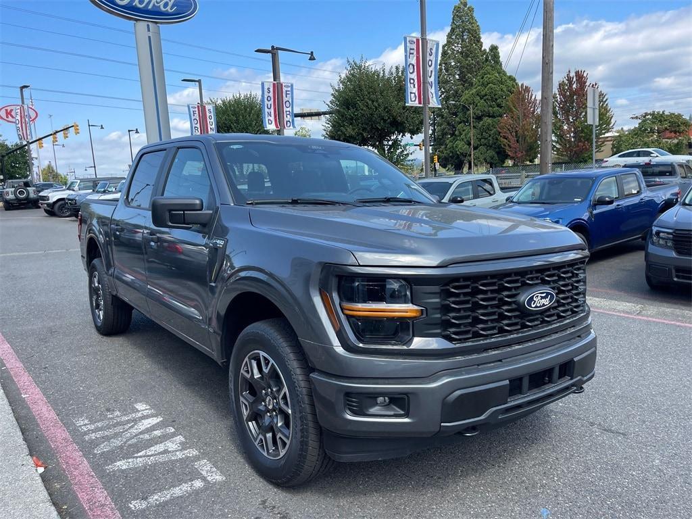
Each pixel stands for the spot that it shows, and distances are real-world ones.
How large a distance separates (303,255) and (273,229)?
1.46ft

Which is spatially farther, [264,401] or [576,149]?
[576,149]

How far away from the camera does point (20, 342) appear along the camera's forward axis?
5.78 meters

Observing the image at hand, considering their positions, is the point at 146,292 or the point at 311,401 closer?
the point at 311,401

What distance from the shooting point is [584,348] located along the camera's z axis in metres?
2.92

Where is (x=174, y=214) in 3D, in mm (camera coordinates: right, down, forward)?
(-1015, -266, 3242)

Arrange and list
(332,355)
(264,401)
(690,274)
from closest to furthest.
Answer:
1. (332,355)
2. (264,401)
3. (690,274)

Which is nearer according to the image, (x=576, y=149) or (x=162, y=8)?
(x=162, y=8)

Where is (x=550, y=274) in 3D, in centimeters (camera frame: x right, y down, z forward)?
(106, 8, 283)

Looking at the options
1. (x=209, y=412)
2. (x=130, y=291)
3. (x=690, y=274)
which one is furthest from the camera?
(x=690, y=274)

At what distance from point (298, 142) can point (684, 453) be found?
322 cm

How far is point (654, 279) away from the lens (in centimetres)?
700

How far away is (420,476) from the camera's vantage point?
2992 mm

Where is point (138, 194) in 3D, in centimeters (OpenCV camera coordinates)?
(-183, -57, 482)

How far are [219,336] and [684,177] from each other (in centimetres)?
1560

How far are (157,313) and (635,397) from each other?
363cm

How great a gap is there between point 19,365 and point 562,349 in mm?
4697

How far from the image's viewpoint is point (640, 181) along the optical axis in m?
10.4

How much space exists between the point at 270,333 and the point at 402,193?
1710mm

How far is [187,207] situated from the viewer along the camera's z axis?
3.22m

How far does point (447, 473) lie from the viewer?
3020 mm

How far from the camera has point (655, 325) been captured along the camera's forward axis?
583cm

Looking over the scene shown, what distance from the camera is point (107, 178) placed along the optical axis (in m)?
28.1
